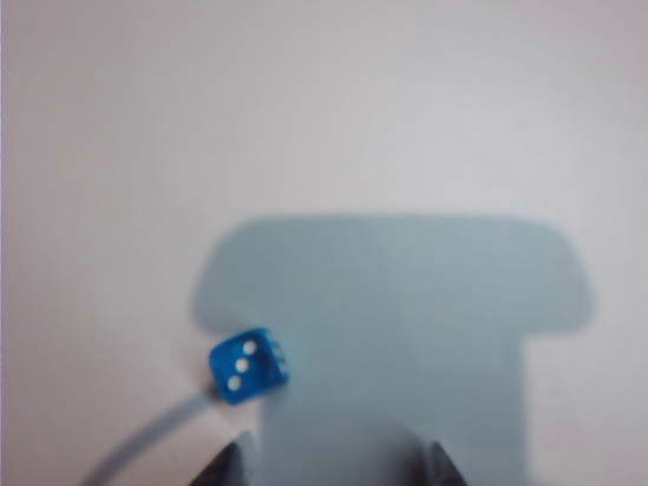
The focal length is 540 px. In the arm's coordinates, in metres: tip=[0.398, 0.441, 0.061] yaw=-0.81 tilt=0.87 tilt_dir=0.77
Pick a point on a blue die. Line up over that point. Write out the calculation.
Blue die: pixel (248, 362)
Where the gripper would land: (341, 439)
Error right in the image ≈ -0.017 m
Error up in the image ≈ 0.014 m
Image right, in the arm's axes = (cos(yaw), sin(yaw)) = (cos(-0.81), sin(-0.81)) = (0.689, -0.724)
Image up, in the arm's axes = (-sin(yaw), cos(yaw)) = (0.724, 0.689)
Move = error right × image right + error up × image up = -0.017 × (0.689, -0.724) + 0.014 × (0.724, 0.689) = (-0.002, 0.022) m
Target = tip + move = (0.398, 0.441) + (-0.002, 0.022) = (0.396, 0.463) m
Length of the move = √((-0.002)² + 0.022²) = 0.022 m
Already lined up (within 0.02 m)? 0.022 ≥ 0.02, so no
